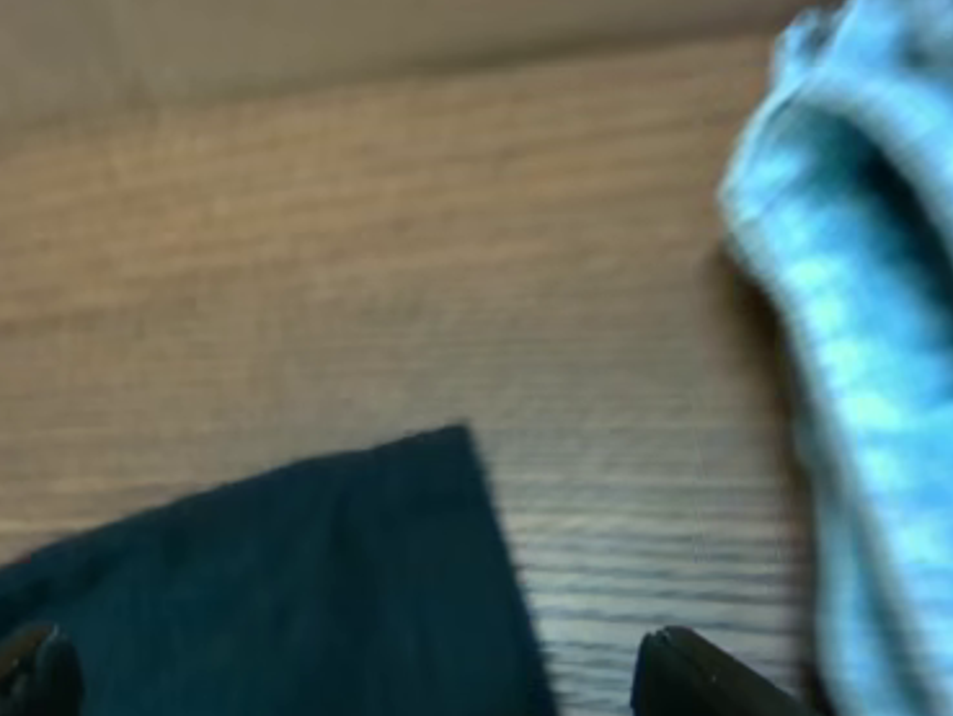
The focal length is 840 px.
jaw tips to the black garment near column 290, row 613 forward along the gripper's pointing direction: 7 cm
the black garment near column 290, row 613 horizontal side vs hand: left
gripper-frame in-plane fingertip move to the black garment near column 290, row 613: left by 1 cm, then down by 5 cm
